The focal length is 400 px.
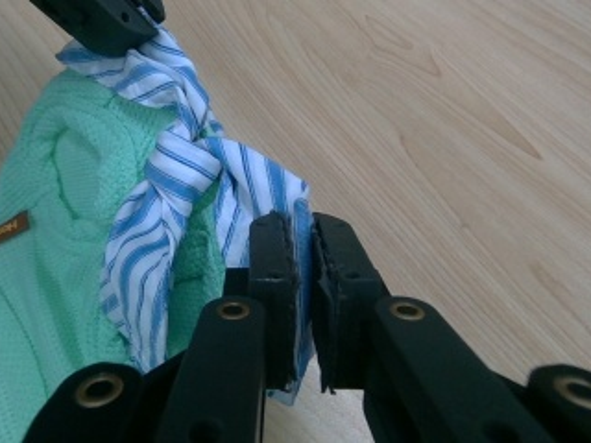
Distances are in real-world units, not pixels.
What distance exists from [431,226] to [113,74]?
0.508 feet

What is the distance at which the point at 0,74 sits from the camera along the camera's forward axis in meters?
0.216

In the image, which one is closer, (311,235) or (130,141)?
(311,235)

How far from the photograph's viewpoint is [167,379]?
0.061 metres

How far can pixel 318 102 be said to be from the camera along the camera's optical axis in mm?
226

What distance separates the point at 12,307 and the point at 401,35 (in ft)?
0.845

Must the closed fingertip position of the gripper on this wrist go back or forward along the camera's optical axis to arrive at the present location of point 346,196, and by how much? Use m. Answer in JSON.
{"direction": "forward", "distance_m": 0.092}

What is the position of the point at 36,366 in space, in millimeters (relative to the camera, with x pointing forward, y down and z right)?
(159, 61, -108)

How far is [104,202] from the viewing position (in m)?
0.127

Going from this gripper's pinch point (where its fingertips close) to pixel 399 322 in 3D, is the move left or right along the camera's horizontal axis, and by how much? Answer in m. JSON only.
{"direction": "right", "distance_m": 0.017}

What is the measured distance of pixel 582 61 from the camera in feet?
0.835

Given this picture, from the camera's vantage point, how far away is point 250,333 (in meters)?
0.063

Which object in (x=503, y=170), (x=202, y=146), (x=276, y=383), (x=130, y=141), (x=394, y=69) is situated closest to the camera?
(x=276, y=383)

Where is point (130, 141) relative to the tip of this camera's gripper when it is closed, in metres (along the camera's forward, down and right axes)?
(0.012, -0.032, -0.053)

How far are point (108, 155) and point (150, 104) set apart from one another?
0.088 feet

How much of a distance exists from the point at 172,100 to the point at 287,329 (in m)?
0.069

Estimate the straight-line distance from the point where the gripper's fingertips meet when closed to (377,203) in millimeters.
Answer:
101

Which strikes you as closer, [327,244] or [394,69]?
[327,244]

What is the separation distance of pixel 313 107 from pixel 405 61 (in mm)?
67

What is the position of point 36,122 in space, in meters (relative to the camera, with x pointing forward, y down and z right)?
(0.147, -0.038, -0.100)

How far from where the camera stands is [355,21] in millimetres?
254

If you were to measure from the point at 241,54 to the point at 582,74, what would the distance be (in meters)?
0.203

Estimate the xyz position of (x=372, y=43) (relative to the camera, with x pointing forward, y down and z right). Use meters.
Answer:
(0.248, -0.108, 0.046)

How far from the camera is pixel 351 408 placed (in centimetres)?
16.6

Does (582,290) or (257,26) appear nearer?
(582,290)

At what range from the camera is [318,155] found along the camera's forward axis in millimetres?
212

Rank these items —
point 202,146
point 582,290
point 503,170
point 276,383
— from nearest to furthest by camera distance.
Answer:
1. point 276,383
2. point 202,146
3. point 582,290
4. point 503,170
